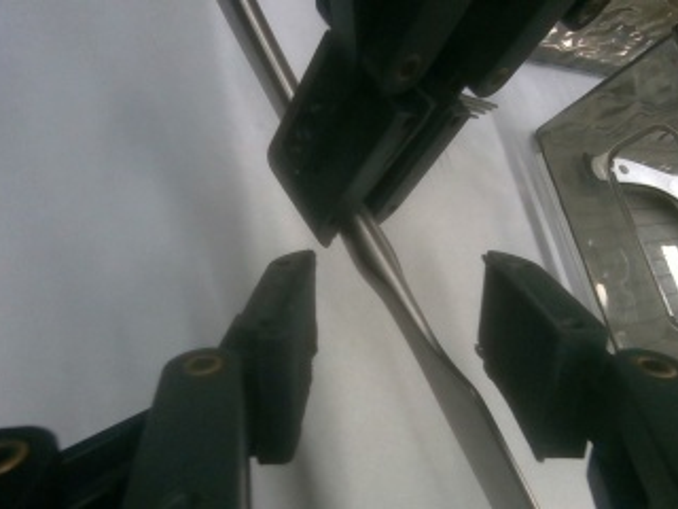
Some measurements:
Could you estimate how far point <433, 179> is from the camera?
195 millimetres.
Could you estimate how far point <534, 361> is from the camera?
74 millimetres.
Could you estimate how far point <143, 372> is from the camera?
123 millimetres.
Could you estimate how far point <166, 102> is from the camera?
152 millimetres.
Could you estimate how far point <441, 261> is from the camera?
182 millimetres.
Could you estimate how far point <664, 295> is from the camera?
187 millimetres.
